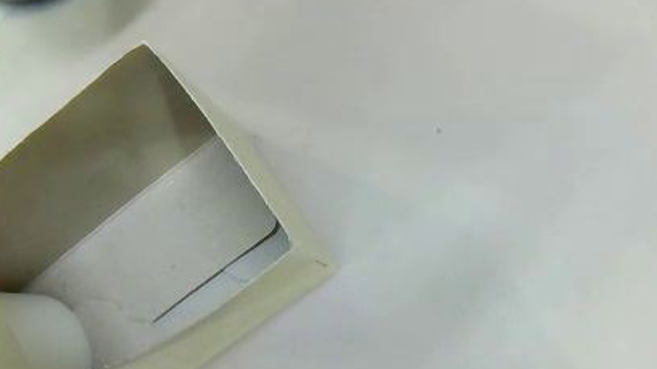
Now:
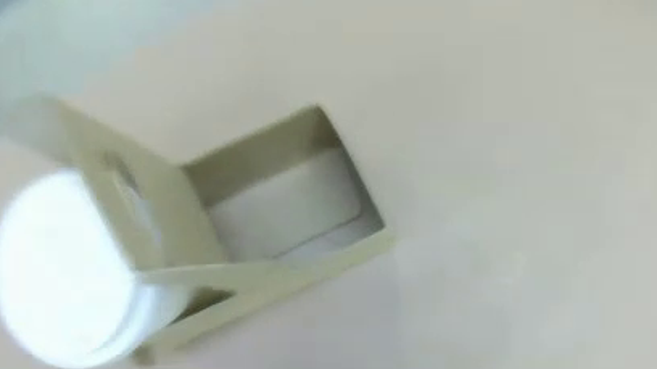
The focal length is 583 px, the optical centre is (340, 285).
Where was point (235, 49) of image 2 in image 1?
[74, 28]
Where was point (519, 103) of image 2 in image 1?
[496, 14]
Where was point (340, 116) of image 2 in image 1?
[225, 85]
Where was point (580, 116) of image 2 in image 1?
[592, 20]
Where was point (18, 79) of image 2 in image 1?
out of view
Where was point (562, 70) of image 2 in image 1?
out of view
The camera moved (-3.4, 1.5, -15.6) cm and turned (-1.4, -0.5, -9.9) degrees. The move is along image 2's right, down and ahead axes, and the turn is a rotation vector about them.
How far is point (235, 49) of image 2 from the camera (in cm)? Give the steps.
Same point in image 1: (74, 28)
Lens distortion: too large to triangulate
Depth by eye ≈ 42.9 cm
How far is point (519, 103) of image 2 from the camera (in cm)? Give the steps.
Same point in image 1: (496, 14)
Lens distortion: too large to triangulate
Depth by eye ≈ 39.5 cm
